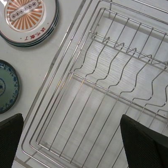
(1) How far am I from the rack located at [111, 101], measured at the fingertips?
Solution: around 26.5 cm
